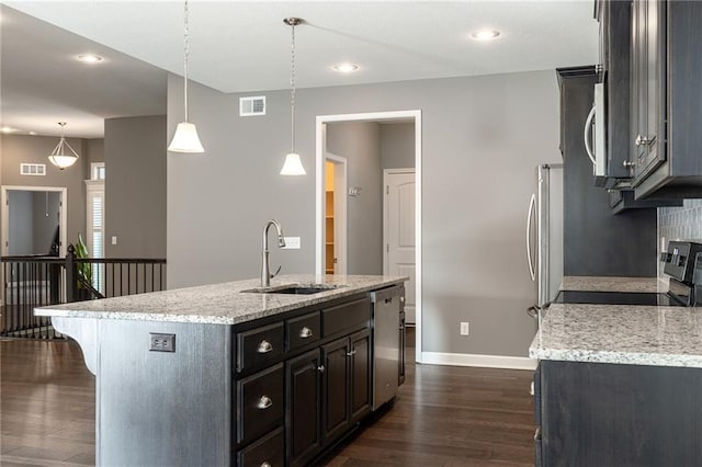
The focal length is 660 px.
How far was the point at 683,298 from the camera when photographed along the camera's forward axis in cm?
254

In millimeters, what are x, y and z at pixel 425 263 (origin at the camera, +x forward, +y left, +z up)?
(6055, -677, -276)

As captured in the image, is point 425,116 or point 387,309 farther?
point 425,116

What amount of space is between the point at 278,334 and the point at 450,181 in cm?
351

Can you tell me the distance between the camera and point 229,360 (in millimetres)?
2445

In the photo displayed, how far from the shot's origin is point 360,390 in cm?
384

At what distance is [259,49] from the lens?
5.07m

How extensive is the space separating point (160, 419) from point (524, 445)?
205 centimetres

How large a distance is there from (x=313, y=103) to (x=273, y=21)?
200cm

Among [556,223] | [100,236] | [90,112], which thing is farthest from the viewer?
[100,236]

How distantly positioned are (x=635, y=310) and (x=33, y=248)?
38.1 feet

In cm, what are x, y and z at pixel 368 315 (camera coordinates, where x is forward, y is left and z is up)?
(403, -10, -50)

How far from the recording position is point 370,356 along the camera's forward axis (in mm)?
4031

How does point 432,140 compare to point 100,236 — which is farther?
point 100,236

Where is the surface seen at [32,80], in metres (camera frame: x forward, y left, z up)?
(7.16, 3.44, 1.65)

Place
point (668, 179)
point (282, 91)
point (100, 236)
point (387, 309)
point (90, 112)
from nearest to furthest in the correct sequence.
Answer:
point (668, 179) < point (387, 309) < point (282, 91) < point (90, 112) < point (100, 236)

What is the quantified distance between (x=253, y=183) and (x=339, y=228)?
1.49m

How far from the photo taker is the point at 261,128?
6.54 metres

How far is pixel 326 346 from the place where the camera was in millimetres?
3336

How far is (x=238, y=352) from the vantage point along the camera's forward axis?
97.8 inches

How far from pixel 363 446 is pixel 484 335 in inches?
100

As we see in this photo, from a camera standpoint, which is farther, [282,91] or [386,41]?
[282,91]

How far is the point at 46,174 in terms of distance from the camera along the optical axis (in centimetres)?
1133
